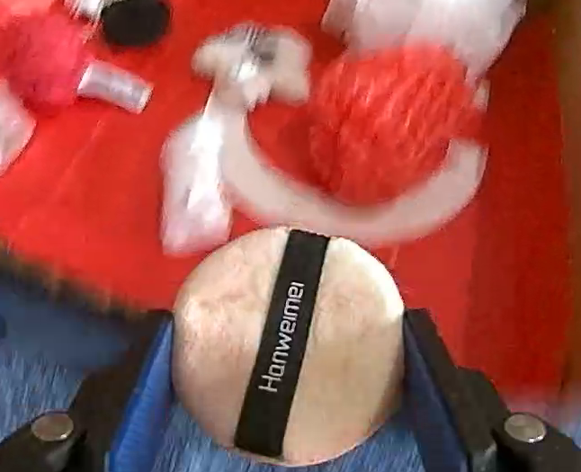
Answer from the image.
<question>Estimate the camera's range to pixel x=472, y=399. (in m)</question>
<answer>~0.086 m.</answer>
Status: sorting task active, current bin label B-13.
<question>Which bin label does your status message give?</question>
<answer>The current bin label is B-13.</answer>
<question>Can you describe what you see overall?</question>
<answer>My gripper is in front of a bright red surface with several blurry items on it, including a red ruffled ball, a pale curved band and some white pieces. A round item with printed lettering is between my fingers. A blue textured area shows along the bottom of the view.</answer>
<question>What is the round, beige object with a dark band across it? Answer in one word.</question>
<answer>Puff</answer>
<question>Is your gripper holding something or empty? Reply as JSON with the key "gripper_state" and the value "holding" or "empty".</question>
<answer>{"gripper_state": "holding"}</answer>
